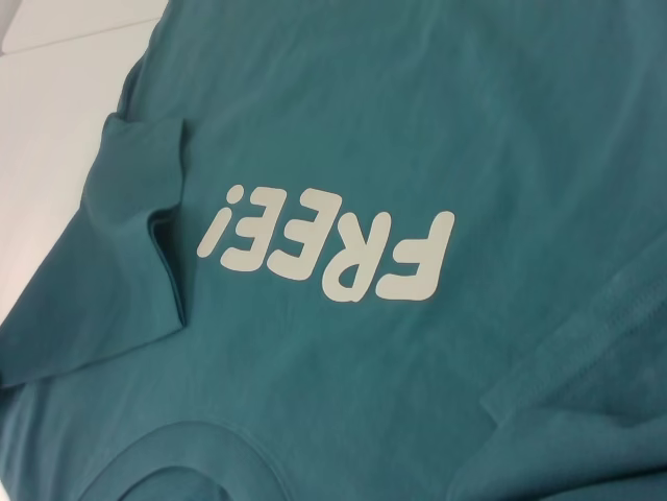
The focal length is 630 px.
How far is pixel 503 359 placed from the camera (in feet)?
0.863

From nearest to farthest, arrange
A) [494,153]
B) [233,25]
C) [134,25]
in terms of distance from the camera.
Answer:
[494,153] → [233,25] → [134,25]

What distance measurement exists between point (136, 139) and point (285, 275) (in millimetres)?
203

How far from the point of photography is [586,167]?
10.83 inches

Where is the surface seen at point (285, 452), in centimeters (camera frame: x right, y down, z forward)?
(-2.6, 9.6, 30.6)

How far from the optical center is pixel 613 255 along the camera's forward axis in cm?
25.4

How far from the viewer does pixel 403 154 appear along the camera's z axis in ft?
1.106

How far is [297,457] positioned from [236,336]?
0.083 metres

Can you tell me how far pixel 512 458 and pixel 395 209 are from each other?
135 mm

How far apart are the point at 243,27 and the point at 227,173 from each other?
12.9 centimetres

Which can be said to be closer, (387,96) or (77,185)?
(387,96)

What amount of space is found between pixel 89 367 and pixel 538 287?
30.0 cm

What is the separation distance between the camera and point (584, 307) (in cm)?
25.3

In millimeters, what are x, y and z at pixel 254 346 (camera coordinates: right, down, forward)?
(-46, 51, 344)

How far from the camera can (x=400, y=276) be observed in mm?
308

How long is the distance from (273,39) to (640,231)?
29.1 cm

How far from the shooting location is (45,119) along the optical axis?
0.609 metres

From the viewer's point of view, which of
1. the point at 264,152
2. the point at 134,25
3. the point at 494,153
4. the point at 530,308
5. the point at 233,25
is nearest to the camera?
the point at 530,308

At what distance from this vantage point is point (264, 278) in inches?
14.22

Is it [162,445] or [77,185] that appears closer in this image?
[162,445]

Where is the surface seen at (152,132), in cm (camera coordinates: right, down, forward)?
(-14.0, -9.1, 47.5)

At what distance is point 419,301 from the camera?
29.7cm

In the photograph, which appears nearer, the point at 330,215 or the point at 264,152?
the point at 330,215
